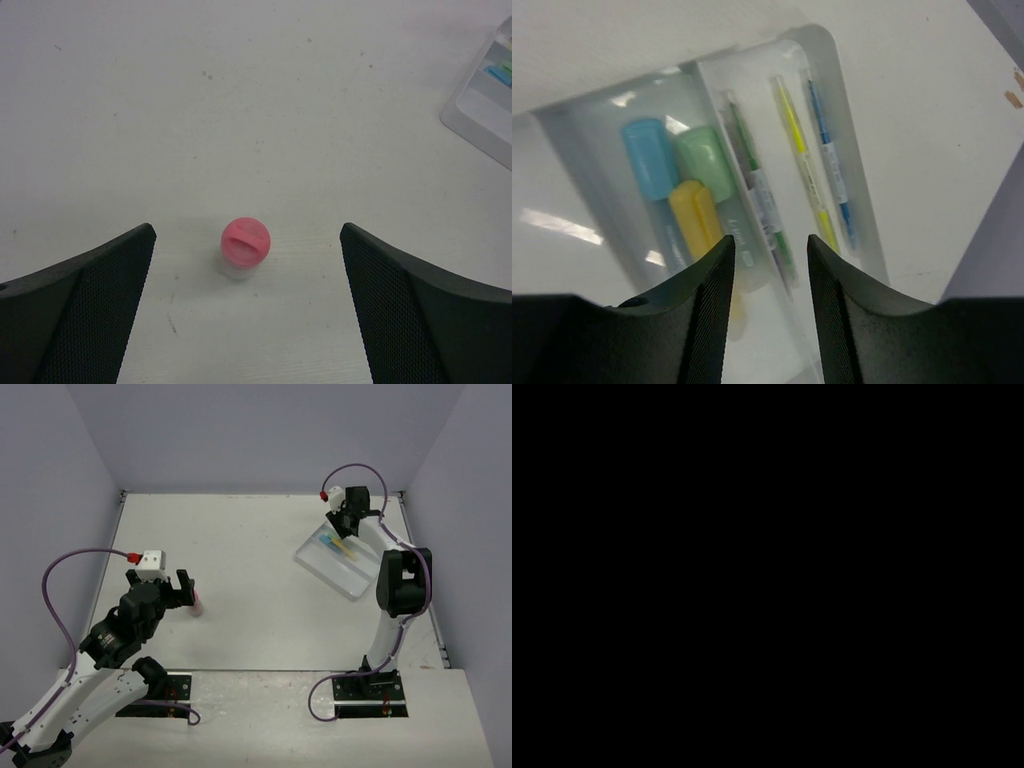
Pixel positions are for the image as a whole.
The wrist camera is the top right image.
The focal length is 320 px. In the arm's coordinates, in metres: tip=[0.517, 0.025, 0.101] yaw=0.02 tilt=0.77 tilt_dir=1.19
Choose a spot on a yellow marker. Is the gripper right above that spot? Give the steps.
Yellow marker: at (692, 218)
Where the gripper would land: (738, 208)
Gap right in the image ≈ -0.031 m
Gap up in the image ≈ 0.001 m
Image right, in the arm's axes = (cos(yaw), sin(yaw)) = (cos(0.02), sin(0.02)) = (1.000, 0.020)
Image up, in the arm's axes = (-sin(yaw), cos(yaw)) = (-0.020, 1.000)
Move = gap right × image right + gap up × image up = -0.031 × (1.000, 0.020) + 0.001 × (-0.020, 1.000) = (-0.031, 0.000) m
Goal = tip + move = (0.517, 0.025) + (-0.031, 0.000) = (0.486, 0.025) m
Distance to move = √((-0.031)² + 0.000²) = 0.031 m
Lined up (within 0.02 m)? 0.031 ≥ 0.02, so no
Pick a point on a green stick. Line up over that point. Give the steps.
Green stick: at (760, 186)
Where the gripper would land: (738, 208)
Gap right in the image ≈ 0.017 m
Gap up in the image ≈ 0.013 m
Image right, in the arm's axes = (cos(yaw), sin(yaw)) = (cos(0.02), sin(0.02)) = (1.000, 0.020)
Image up, in the arm's axes = (-sin(yaw), cos(yaw)) = (-0.020, 1.000)
Move = gap right × image right + gap up × image up = 0.017 × (1.000, 0.020) + 0.013 × (-0.020, 1.000) = (0.017, 0.013) m
Goal = tip + move = (0.517, 0.025) + (0.017, 0.013) = (0.534, 0.038) m
Distance to move = √(0.017² + 0.013²) = 0.021 m
Lined up to begin with (within 0.02 m)? 0.021 ≥ 0.02, so no
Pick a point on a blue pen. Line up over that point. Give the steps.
Blue pen: at (833, 172)
Where the gripper would land: (738, 208)
Gap right in the image ≈ 0.073 m
Gap up in the image ≈ 0.022 m
Image right, in the arm's axes = (cos(yaw), sin(yaw)) = (cos(0.02), sin(0.02)) = (1.000, 0.020)
Image up, in the arm's axes = (-sin(yaw), cos(yaw)) = (-0.020, 1.000)
Move = gap right × image right + gap up × image up = 0.073 × (1.000, 0.020) + 0.022 × (-0.020, 1.000) = (0.073, 0.023) m
Goal = tip + move = (0.517, 0.025) + (0.073, 0.023) = (0.590, 0.048) m
Distance to move = √(0.073² + 0.023²) = 0.077 m
Lined up to begin with (within 0.02 m)? 0.077 ≥ 0.02, so no
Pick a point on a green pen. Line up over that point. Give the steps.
Green pen: at (758, 203)
Where the gripper would land: (738, 208)
Gap right in the image ≈ 0.016 m
Gap up in the image ≈ 0.002 m
Image right, in the arm's axes = (cos(yaw), sin(yaw)) = (cos(0.02), sin(0.02)) = (1.000, 0.020)
Image up, in the arm's axes = (-sin(yaw), cos(yaw)) = (-0.020, 1.000)
Move = gap right × image right + gap up × image up = 0.016 × (1.000, 0.020) + 0.002 × (-0.020, 1.000) = (0.016, 0.002) m
Goal = tip + move = (0.517, 0.025) + (0.016, 0.002) = (0.533, 0.027) m
Distance to move = √(0.016² + 0.002²) = 0.016 m
Lined up to begin with (within 0.02 m)? 0.016 < 0.02, so yes
